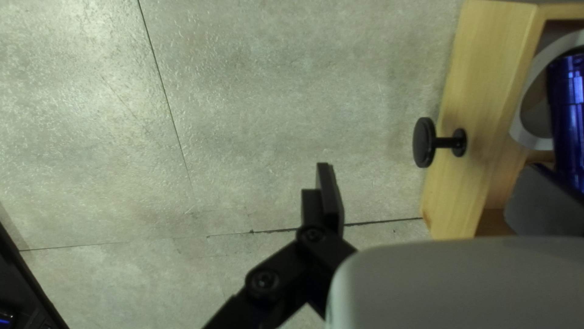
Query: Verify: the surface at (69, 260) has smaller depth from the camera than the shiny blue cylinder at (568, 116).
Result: no
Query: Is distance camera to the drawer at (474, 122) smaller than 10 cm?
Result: no
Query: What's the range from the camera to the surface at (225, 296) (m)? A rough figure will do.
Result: Estimated at 0.32 m.
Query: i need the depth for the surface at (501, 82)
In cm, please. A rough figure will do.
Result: 15 cm, roughly.
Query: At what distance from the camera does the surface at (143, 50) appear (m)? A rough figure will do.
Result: I'd estimate 0.21 m.
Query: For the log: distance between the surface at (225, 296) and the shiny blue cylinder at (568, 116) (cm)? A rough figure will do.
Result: Straight line: 30 cm.
